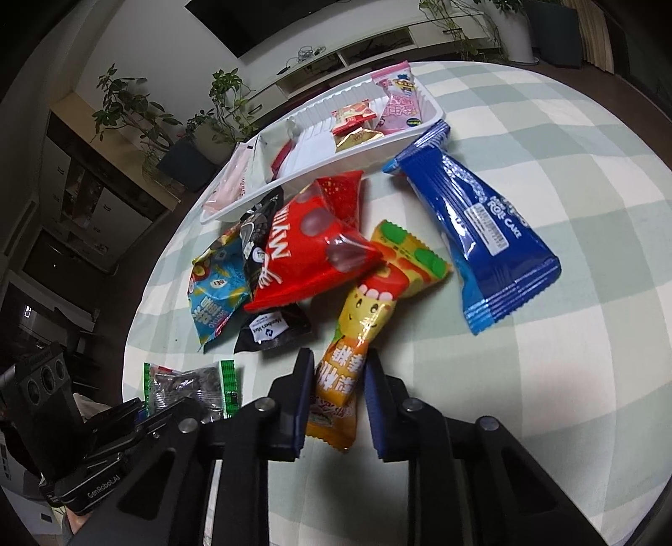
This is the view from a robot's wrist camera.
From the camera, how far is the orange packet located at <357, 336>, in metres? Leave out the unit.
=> 0.109
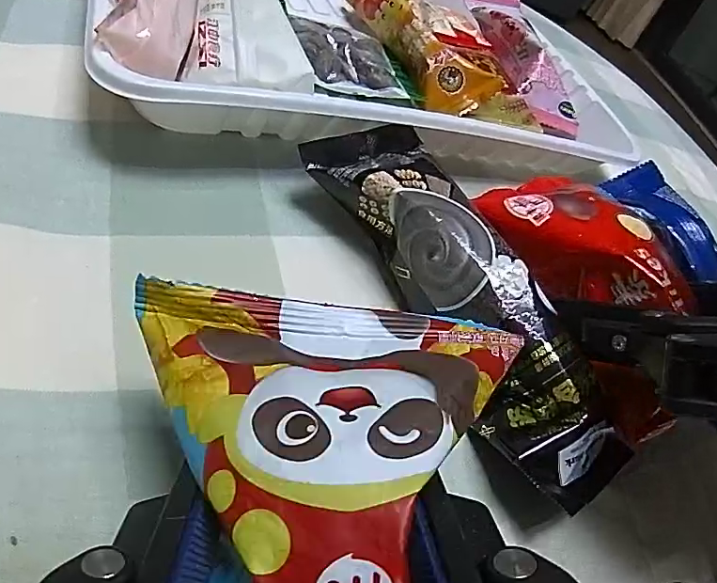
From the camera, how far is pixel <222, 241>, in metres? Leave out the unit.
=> 0.182
